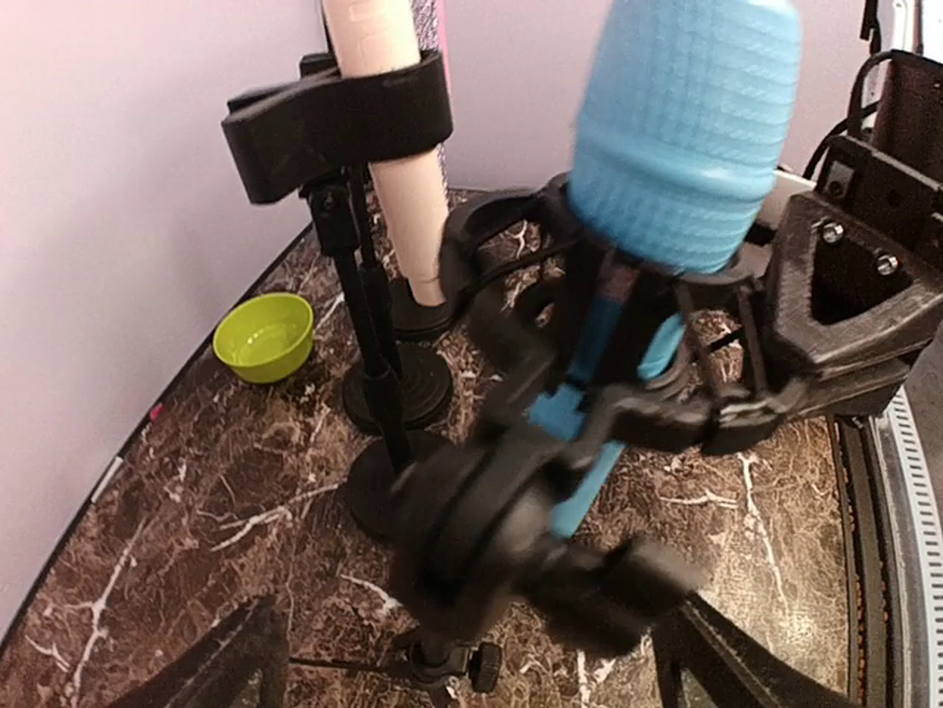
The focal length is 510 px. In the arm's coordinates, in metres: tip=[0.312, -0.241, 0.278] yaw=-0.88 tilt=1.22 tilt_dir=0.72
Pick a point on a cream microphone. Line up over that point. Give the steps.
Cream microphone: pixel (374, 40)
Spot straight below the gripper: (471, 624)
Gap right in the image ≈ -0.029 m
Gap up in the image ≈ 0.178 m
Image right, in the arm's axes = (cos(yaw), sin(yaw)) = (cos(-0.88), sin(-0.88)) = (0.637, -0.771)
Image up, in the arm's axes = (-sin(yaw), cos(yaw)) = (0.771, 0.637)
Move = gap right * image right + gap up * image up = -0.029 * (0.637, -0.771) + 0.178 * (0.771, 0.637) = (0.119, 0.136) m
New position = tip + move = (0.312, -0.241) + (0.119, 0.136) = (0.431, -0.105) m
Length of the move = sqrt(0.119^2 + 0.136^2) = 0.181 m
Lined up to begin with (within 0.02 m)? 0.181 >= 0.02, so no
